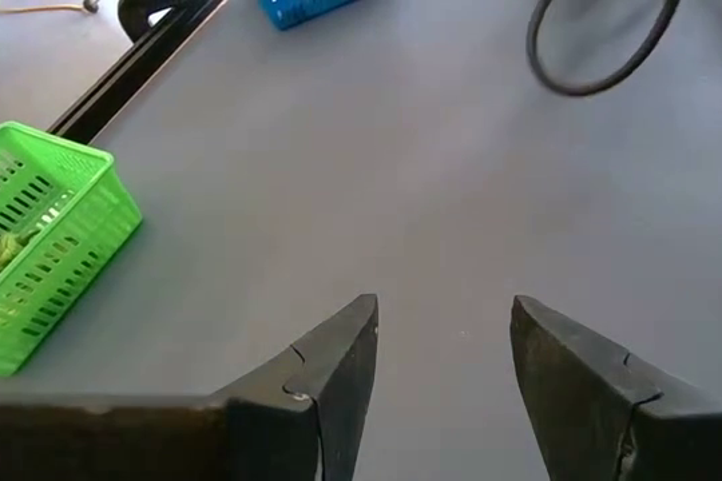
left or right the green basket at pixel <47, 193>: left
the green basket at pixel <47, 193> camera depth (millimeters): 330
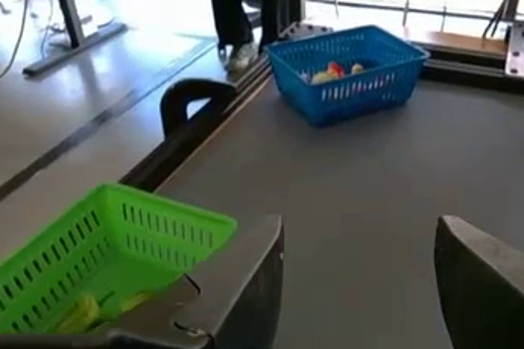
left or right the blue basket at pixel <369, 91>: right
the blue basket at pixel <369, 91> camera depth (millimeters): 521
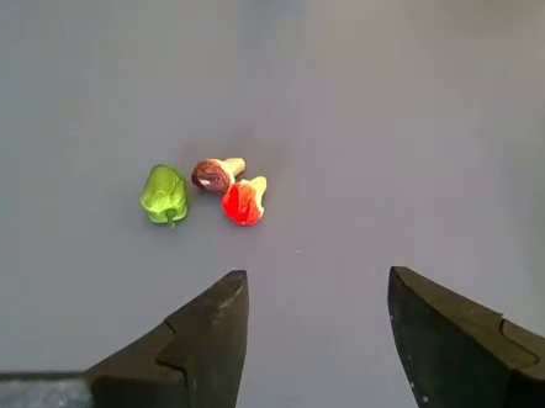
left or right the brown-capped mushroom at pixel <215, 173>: left
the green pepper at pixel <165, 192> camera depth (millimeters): 241
